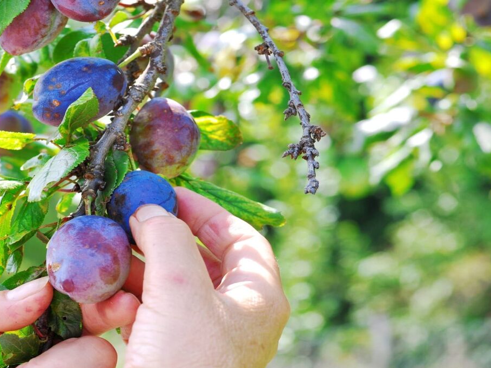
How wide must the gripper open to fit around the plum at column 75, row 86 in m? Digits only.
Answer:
0.028
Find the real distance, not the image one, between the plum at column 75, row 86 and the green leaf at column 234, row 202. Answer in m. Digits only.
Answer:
0.117
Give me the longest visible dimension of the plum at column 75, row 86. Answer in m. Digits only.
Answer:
0.042
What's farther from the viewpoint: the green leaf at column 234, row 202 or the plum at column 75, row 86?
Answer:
green leaf
